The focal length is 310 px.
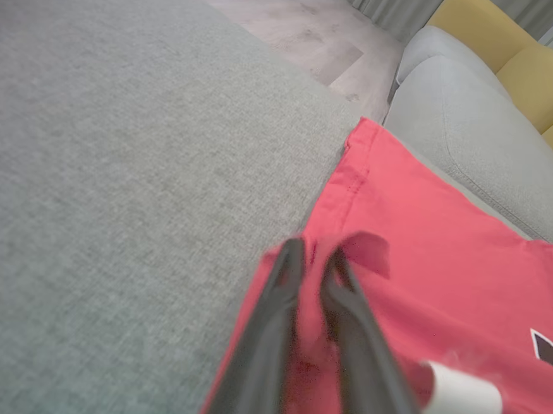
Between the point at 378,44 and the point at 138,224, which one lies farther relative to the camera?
the point at 378,44

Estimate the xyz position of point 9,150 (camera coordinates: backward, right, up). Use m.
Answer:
(-0.108, -0.087, 0.018)

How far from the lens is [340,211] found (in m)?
0.150

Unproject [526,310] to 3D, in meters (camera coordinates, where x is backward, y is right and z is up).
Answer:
(-0.165, 0.150, -0.062)

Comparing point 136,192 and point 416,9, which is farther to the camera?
point 416,9

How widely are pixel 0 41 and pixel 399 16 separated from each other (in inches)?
140.13

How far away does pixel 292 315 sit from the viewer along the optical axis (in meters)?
0.075

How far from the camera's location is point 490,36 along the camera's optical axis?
6.807ft

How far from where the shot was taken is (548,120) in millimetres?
1272

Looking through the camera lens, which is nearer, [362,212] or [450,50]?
[362,212]

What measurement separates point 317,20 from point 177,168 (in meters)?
2.190

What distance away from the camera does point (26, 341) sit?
7.8 centimetres

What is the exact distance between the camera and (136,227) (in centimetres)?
10.8

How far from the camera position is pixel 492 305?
0.157m

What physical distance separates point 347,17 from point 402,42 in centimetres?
83.9

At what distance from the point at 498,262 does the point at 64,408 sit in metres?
0.230

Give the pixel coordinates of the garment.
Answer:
(474,279)

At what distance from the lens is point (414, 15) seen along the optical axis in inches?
113.40
